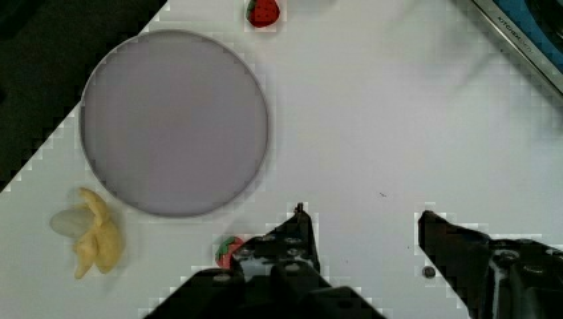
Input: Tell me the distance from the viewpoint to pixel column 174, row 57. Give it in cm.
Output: 50.3cm
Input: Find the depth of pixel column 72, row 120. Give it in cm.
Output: 52.7cm
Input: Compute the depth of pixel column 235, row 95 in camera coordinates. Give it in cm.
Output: 51.0cm
